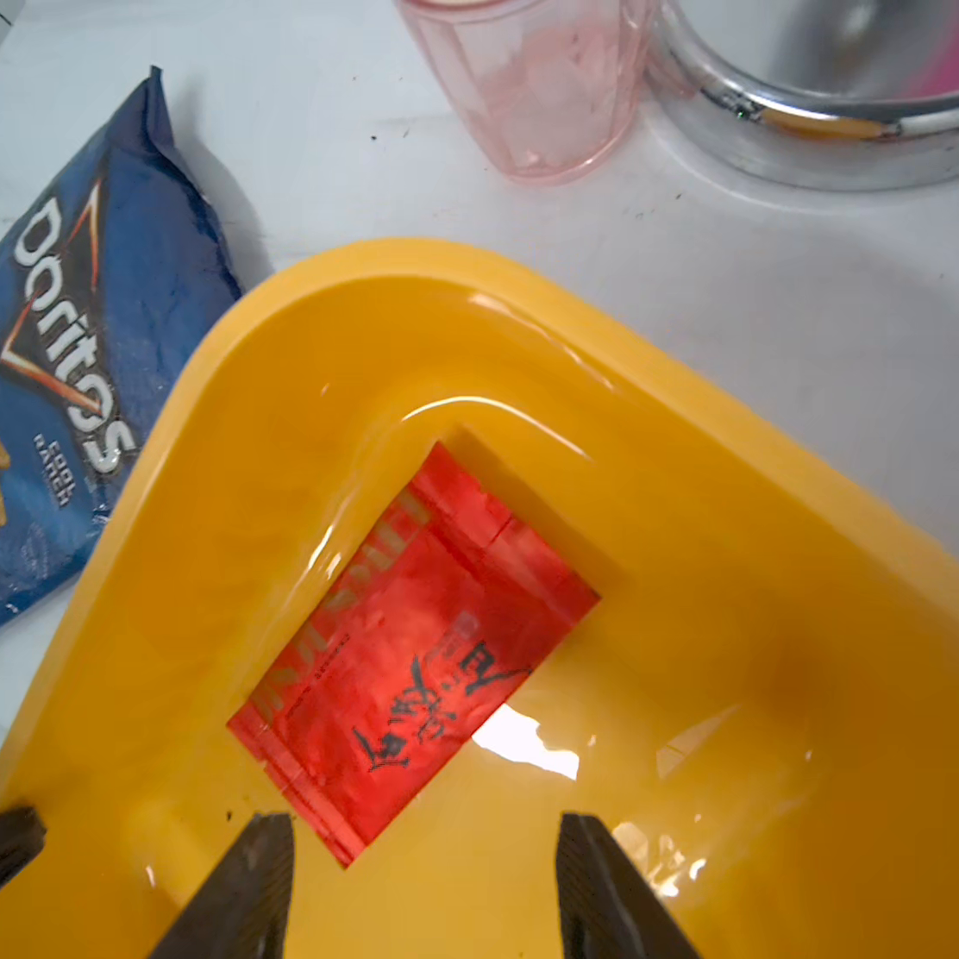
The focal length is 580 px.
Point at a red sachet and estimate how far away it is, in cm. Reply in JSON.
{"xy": [454, 601], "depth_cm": 14.7}
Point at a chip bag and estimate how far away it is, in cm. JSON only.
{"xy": [28, 382], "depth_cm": 25.9}
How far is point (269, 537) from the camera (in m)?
0.17
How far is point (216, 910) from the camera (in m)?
0.07
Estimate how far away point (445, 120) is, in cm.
22.2
